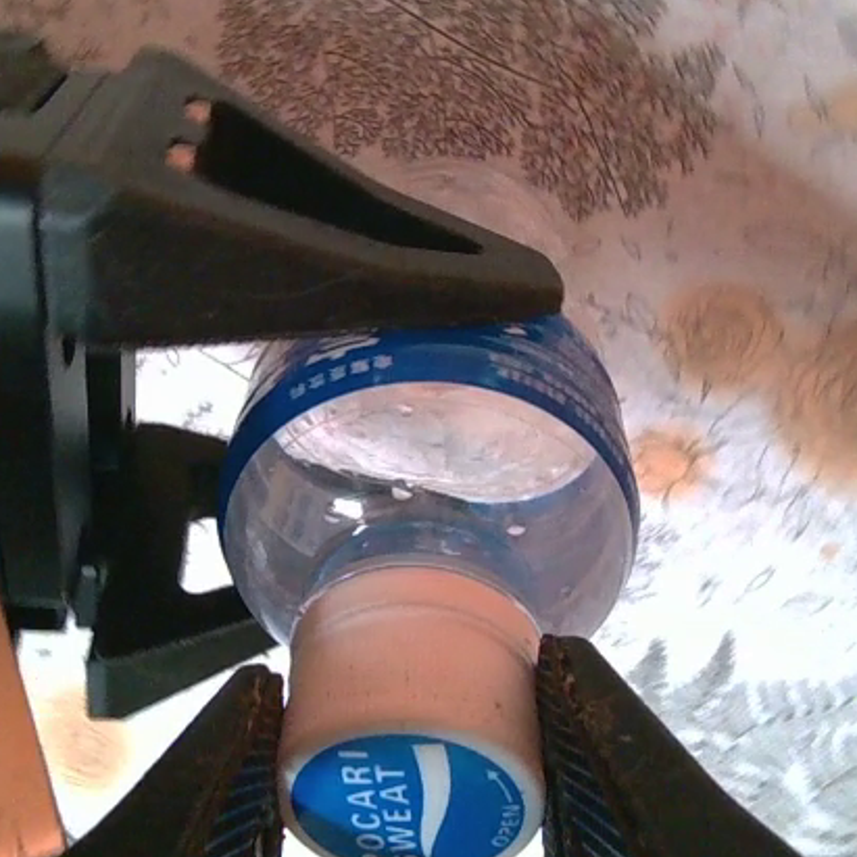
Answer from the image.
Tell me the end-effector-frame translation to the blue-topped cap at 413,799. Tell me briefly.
Shift 0.001m right, 0.002m down and 0.013m back.
